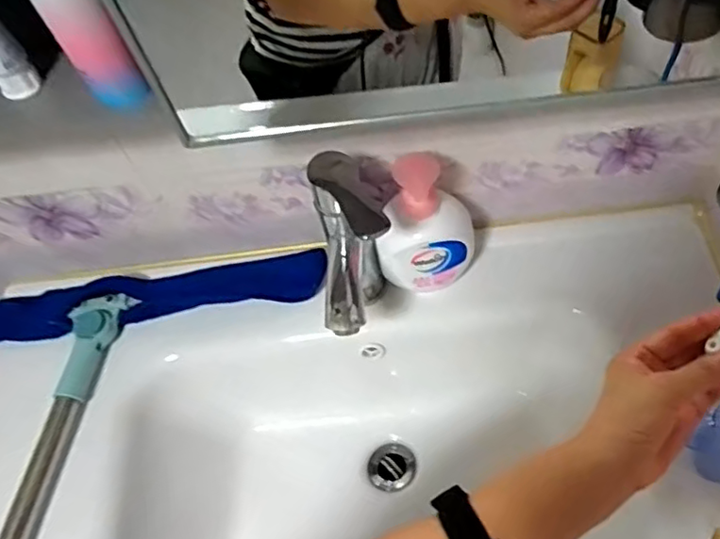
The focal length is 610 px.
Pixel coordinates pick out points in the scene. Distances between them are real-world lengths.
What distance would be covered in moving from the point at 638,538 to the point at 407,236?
37.8 cm

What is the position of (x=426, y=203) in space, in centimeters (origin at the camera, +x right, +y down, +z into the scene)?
(6.6, -5.9, 56.9)

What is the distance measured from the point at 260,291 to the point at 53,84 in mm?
293

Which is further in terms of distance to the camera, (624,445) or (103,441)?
(103,441)

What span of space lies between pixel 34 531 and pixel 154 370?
0.594 feet

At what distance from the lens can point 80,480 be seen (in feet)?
2.065

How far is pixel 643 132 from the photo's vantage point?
0.613m

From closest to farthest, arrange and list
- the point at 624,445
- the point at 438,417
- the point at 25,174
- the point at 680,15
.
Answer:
the point at 624,445 → the point at 680,15 → the point at 25,174 → the point at 438,417

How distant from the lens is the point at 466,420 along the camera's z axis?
2.532 feet

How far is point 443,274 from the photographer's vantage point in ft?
2.128

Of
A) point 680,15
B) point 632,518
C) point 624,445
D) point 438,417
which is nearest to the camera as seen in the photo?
point 624,445

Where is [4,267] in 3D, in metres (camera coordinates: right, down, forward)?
(-0.370, 0.005, 0.736)

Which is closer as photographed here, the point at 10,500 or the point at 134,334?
the point at 10,500

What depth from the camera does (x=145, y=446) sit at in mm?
667

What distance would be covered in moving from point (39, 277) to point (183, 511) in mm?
309

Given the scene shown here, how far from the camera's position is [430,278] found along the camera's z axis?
2.130 ft

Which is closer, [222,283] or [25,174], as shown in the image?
[25,174]

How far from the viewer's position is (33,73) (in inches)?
19.55

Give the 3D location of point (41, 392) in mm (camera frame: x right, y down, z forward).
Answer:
(-306, 127, 657)

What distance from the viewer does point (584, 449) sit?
339 millimetres

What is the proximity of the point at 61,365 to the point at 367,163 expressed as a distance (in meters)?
0.374

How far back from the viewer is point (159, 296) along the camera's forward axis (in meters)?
0.715

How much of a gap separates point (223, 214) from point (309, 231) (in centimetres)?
9.2
